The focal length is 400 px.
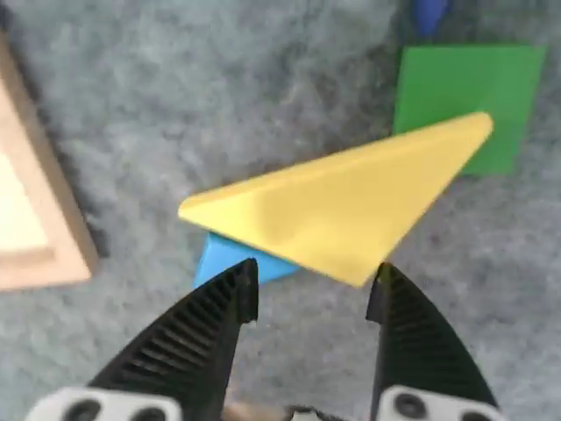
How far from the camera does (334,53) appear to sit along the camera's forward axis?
11.4cm

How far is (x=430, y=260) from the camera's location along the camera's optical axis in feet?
0.48

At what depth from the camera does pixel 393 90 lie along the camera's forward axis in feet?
0.39

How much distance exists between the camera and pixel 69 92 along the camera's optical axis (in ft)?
0.40

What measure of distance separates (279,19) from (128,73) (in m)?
0.05

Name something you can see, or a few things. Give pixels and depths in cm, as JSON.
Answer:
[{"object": "yellow triangle", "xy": [343, 206], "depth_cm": 12.0}, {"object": "green square", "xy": [470, 96], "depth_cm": 10.8}]

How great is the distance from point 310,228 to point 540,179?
7.6 centimetres

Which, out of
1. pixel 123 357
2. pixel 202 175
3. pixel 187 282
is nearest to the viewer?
pixel 123 357

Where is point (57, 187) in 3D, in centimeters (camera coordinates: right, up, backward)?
(-7.2, 0.6, -13.1)

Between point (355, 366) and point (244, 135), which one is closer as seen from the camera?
point (244, 135)

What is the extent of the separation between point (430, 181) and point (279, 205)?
4.4 cm

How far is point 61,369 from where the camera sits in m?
0.18

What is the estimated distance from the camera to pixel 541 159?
0.412ft

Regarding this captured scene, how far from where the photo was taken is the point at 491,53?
0.10m

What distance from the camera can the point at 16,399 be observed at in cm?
19.7

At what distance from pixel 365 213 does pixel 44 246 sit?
4.65 inches

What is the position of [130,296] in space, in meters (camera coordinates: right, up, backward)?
(-0.059, -0.036, -0.161)

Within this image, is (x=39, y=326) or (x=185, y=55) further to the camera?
(x=39, y=326)
